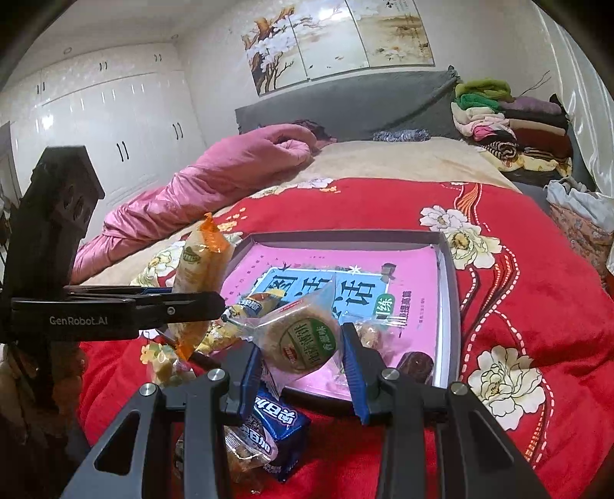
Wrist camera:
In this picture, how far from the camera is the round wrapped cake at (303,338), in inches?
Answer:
It's 4.0 in away.
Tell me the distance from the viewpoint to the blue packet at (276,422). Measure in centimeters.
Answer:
It's roughly 13.2 cm from the lens.
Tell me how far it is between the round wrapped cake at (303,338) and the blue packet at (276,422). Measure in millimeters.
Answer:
Roughly 80 mm.
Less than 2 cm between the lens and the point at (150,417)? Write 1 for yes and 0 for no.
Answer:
0
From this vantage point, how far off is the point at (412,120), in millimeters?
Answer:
Approximately 1465 mm.
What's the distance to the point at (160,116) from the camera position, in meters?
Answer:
Around 1.919 m.
